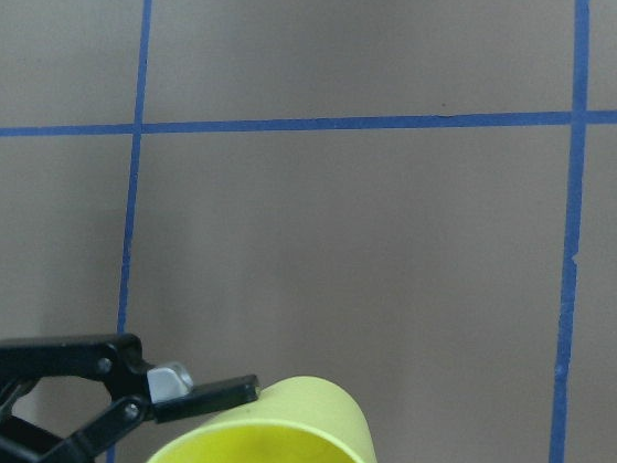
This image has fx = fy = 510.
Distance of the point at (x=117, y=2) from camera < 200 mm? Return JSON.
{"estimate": false}
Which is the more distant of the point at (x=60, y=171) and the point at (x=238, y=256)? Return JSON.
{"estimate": "point at (x=60, y=171)"}
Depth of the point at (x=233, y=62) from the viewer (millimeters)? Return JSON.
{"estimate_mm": 485}
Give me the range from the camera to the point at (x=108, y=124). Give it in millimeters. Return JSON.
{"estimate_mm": 534}
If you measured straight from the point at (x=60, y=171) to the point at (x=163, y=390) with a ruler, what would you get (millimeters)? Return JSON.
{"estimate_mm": 401}
